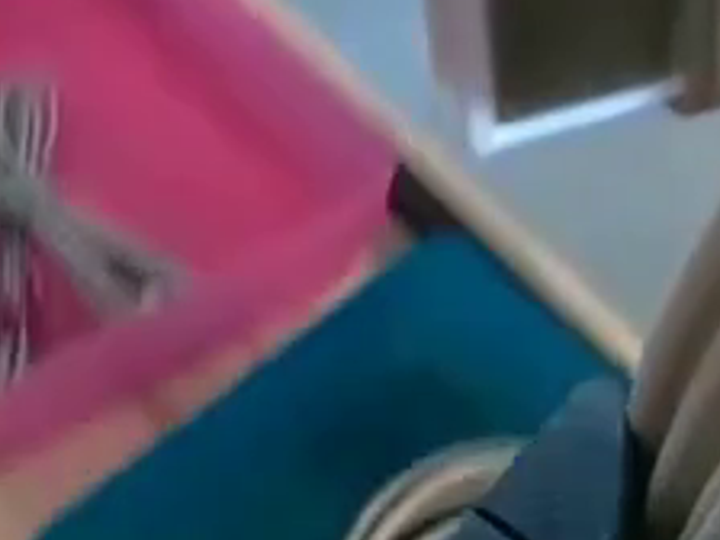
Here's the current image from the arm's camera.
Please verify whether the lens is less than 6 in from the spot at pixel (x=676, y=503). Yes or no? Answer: yes
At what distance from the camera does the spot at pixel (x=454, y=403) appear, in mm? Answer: ~421 mm
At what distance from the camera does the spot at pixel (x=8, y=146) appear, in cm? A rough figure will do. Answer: ~47 cm
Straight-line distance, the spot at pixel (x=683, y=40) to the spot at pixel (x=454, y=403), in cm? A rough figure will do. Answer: ~37 cm
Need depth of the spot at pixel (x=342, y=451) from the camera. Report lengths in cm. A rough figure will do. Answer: ~42 cm
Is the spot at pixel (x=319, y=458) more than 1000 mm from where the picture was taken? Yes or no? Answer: no
